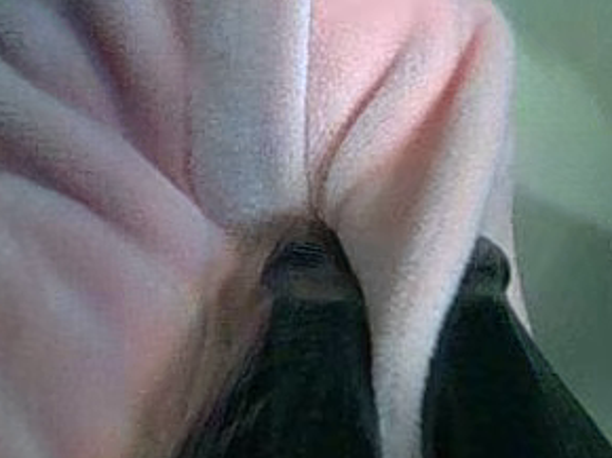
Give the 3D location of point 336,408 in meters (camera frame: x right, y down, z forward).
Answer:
(0.002, 0.014, 0.066)

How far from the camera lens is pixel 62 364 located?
93mm

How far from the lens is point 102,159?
4.16 inches

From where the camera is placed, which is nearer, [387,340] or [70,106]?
[387,340]

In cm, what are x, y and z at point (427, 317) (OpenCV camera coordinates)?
(1.0, 0.8, 7.4)

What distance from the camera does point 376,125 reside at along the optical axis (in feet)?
0.312

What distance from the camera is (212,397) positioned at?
0.234 feet

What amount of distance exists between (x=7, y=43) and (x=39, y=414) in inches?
2.02

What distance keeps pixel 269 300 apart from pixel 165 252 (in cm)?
2.5

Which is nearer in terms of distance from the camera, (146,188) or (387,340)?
(387,340)

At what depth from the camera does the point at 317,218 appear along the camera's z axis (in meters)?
0.097

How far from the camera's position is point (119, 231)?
0.102 m

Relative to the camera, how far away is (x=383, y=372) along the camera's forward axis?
72 mm

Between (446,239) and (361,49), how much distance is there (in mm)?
31

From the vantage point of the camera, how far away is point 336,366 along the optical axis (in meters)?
0.069

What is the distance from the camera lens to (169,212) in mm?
103

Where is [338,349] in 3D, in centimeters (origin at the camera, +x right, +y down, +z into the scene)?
(0.3, 1.0, 7.1)

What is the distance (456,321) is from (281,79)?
1.55 inches

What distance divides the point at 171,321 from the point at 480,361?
39 mm
